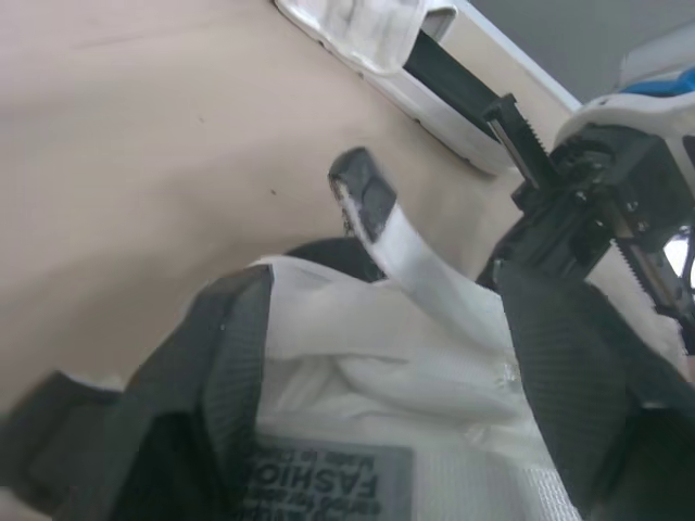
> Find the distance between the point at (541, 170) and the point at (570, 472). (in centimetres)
approximately 14.8 cm
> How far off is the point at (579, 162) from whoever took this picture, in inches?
approximately 7.3 in
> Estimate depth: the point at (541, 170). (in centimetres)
approximately 19.1 cm
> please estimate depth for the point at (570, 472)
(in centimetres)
approximately 7.4 cm
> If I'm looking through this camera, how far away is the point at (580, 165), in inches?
approximately 7.3 in
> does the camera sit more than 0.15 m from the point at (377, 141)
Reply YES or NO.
YES
